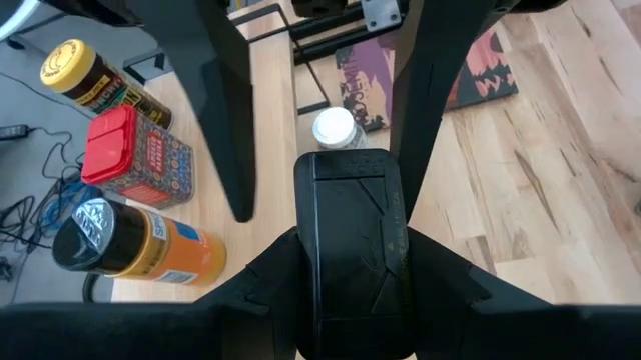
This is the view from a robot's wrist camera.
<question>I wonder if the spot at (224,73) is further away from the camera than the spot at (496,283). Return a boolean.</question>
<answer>True</answer>
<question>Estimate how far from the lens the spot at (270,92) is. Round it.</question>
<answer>The distance between the lens and the spot at (270,92) is 13 inches.</answer>
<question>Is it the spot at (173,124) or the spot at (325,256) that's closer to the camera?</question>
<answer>Comparing the spot at (173,124) and the spot at (325,256), the smaller distance from the camera belongs to the spot at (325,256).</answer>
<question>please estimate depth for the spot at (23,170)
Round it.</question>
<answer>The depth at the spot at (23,170) is 77 inches.</answer>
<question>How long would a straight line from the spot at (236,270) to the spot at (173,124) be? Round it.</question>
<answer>The spot at (173,124) lies at a distance from the spot at (236,270) of about 7 inches.</answer>
